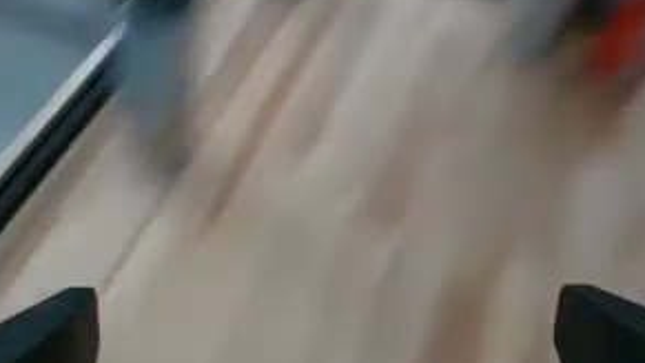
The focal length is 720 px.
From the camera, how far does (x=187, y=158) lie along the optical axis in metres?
0.59

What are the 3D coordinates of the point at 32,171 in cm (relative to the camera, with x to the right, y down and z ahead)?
(-22.9, -0.8, 55.0)

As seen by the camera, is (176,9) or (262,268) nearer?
(176,9)

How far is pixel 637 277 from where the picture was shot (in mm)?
588

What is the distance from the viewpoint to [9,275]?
0.50 metres

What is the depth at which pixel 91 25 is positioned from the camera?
194.5 cm

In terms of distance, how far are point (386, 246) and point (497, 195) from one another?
11.7 cm

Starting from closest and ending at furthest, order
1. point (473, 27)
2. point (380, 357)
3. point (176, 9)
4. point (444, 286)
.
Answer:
point (176, 9) < point (380, 357) < point (444, 286) < point (473, 27)

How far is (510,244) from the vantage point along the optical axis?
0.59 metres

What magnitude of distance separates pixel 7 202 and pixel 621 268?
0.48 meters

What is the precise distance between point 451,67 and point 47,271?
427 mm

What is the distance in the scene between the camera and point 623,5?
0.68 meters

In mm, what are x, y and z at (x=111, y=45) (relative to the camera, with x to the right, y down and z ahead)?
(-194, -125, 648)

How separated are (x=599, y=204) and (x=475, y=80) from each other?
0.17 metres

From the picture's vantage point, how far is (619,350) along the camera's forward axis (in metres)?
0.09

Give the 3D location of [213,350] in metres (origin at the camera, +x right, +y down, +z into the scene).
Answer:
(-0.076, 0.117, 0.490)

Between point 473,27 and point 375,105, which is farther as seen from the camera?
point 473,27

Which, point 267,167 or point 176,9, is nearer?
point 176,9

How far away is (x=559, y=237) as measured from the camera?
601 mm

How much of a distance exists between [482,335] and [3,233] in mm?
363

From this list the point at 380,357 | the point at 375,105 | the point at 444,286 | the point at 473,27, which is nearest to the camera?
the point at 380,357

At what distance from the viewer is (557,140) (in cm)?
67.4

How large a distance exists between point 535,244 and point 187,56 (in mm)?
315
